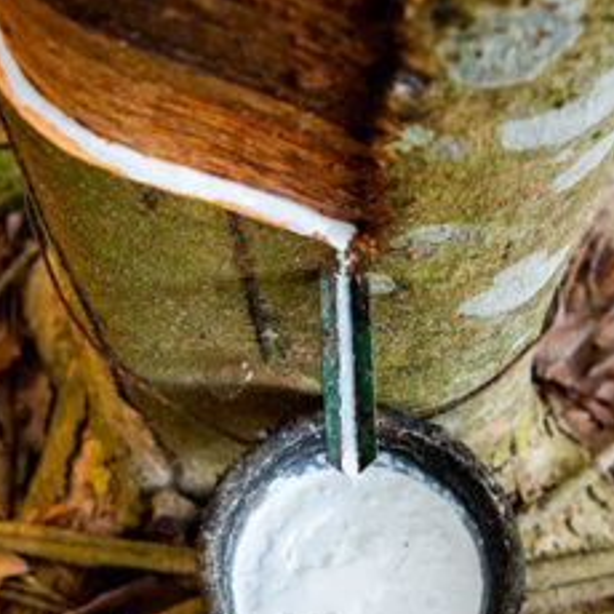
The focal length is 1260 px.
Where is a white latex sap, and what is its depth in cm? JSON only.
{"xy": [356, 583], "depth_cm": 51.8}
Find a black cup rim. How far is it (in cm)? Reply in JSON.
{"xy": [431, 463], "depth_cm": 51.8}
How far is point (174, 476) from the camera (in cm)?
58.1
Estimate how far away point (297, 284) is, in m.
0.440
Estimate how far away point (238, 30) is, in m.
0.350
